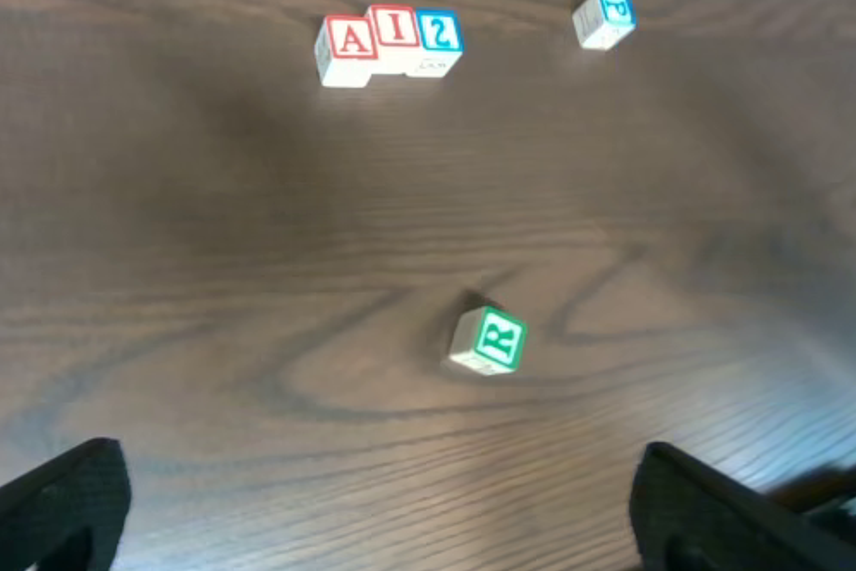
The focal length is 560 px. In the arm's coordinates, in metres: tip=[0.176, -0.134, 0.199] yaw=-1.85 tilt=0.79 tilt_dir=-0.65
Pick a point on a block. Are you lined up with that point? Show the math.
Block: at (605, 12)
Where the gripper would land, going straight down: (230, 438)
Gap right in the picture ≈ 0.240 m
Gap up in the picture ≈ 0.302 m
Picture right, in the arm's axes = (cos(yaw), sin(yaw)) = (cos(-1.85), sin(-1.85)) = (-0.276, -0.961)
Picture up, in the arm's axes = (-sin(yaw), cos(yaw)) = (0.961, -0.276)
Move = gap right · picture right + gap up · picture up = 0.240 · (-0.276, -0.961) + 0.302 · (0.961, -0.276) = (0.224, -0.314) m
Goal = tip + move = (0.176, -0.134) + (0.224, -0.314) = (0.400, -0.448) m
Length of the move = √(0.224² + (-0.314)²) = 0.386 m
Lined up (within 0.02 m)? 0.386 ≥ 0.02, so no
